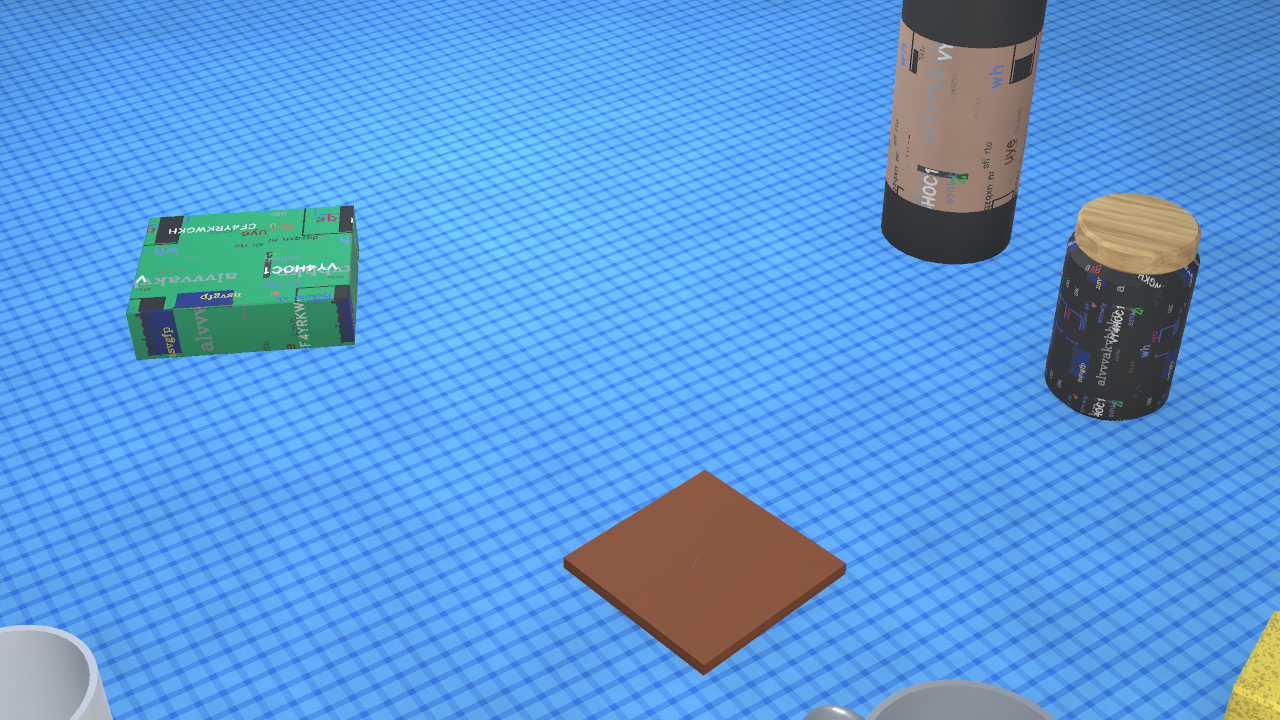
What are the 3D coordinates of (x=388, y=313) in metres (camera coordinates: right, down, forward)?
(-0.160, -0.030, 1.022)

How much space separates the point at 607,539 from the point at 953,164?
14.09 inches

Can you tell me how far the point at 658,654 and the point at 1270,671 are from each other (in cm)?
28.0

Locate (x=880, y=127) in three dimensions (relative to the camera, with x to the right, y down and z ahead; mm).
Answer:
(183, -177, 1222)

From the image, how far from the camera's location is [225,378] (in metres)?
0.967

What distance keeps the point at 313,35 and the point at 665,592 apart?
0.737 meters

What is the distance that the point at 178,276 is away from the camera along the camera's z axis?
39.09 inches

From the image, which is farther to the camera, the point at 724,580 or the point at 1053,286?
the point at 1053,286

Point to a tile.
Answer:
(704, 570)

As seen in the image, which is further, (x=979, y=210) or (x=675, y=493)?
(x=979, y=210)

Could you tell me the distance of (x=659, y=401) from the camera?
3.105 ft

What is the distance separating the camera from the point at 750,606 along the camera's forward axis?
0.799 m

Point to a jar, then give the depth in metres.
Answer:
(1122,306), 0.878 metres

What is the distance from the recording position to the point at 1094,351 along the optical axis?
2.956 feet

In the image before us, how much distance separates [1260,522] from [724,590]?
11.59 inches

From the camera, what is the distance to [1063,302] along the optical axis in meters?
0.911

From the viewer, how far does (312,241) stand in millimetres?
1025

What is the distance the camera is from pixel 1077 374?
36.07 inches

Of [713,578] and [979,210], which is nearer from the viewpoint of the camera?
[713,578]
